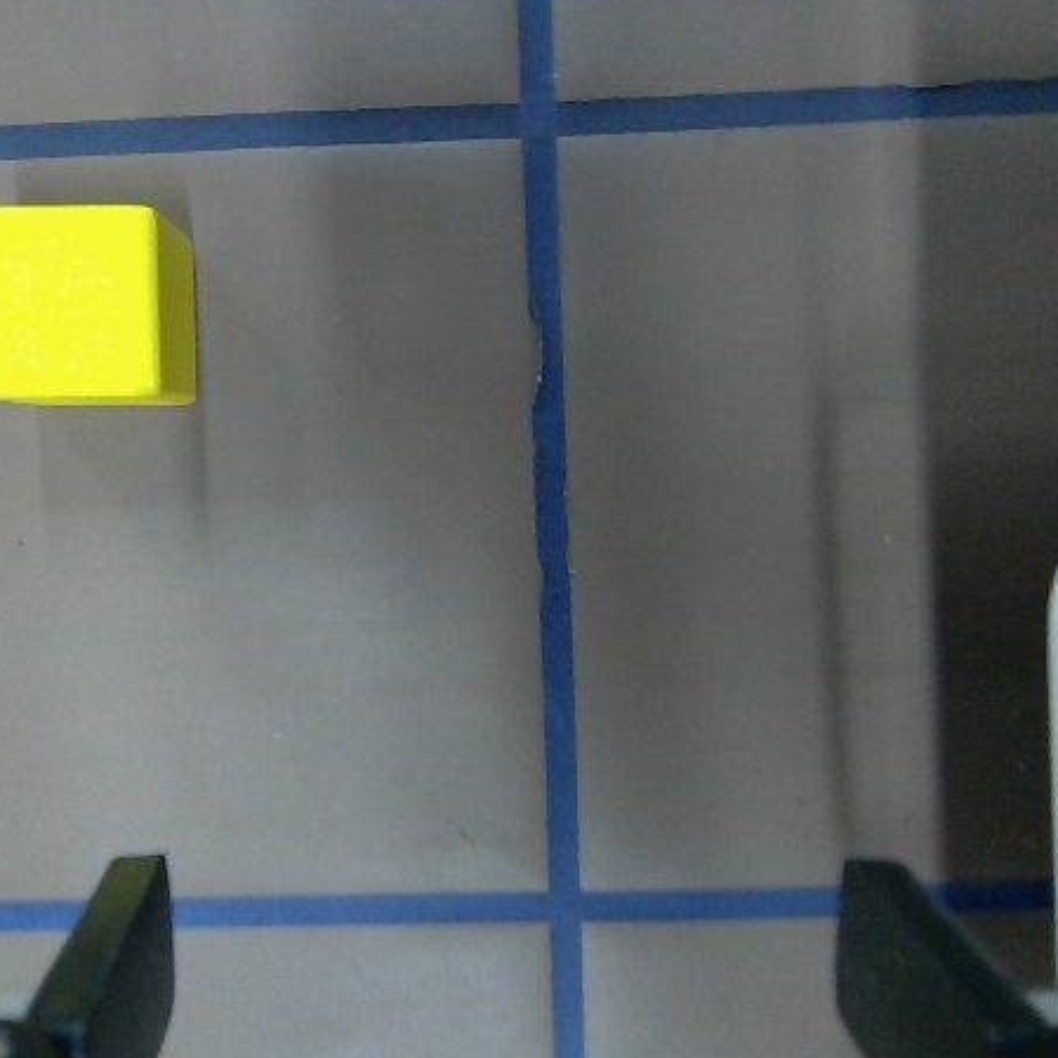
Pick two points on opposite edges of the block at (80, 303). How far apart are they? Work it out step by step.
Physical size ≈ 5.0 cm
Opposite edges: (80, 206), (80, 404)
Apparent size = 404 - 206 = 198 px
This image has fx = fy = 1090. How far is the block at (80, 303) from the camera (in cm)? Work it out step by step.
Depth = focal length * physical size / apparent size = 1090 * 5.0 / 198 = 27.5 cm
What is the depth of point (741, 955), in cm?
34.2
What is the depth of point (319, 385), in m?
0.33
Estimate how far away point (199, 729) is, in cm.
34.1
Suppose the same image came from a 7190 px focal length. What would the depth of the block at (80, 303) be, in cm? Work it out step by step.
Depth = focal length * physical size / apparent size = 7190 * 5.0 / 198 = 181.6 cm
